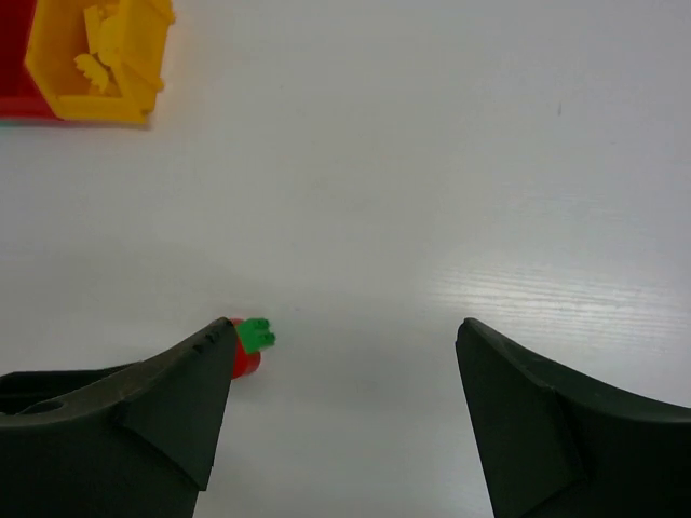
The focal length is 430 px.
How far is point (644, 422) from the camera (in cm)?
5.6
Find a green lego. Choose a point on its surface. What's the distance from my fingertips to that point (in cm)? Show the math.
Where the fingertips would meet: pixel (345, 328), depth: about 14.9 cm
Green lego: pixel (255, 334), depth: about 42.1 cm
Forward = object depth - fingertip depth = 42.1 - 14.9 = 27.2 cm
Right of the fingertips: about -9.3 cm
Down from the fingertips: about 4.8 cm
Total distance = sqrt(forward^2 + right^2 + down^2) = sqrt(27.2^2 + (-9.3)^2 + 4.8^2) = 29.1 cm
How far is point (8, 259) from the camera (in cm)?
54.5
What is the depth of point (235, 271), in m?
0.47
